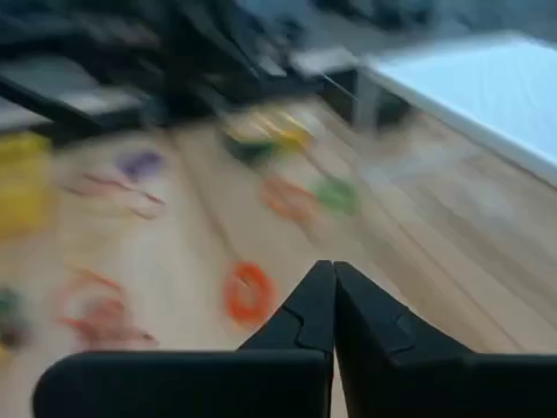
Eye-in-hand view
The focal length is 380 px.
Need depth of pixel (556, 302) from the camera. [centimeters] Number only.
30
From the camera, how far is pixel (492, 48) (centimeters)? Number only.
40
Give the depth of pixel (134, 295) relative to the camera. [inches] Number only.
13
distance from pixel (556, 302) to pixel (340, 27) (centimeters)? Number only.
402
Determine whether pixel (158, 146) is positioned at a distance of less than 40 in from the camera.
yes
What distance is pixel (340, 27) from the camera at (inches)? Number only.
150
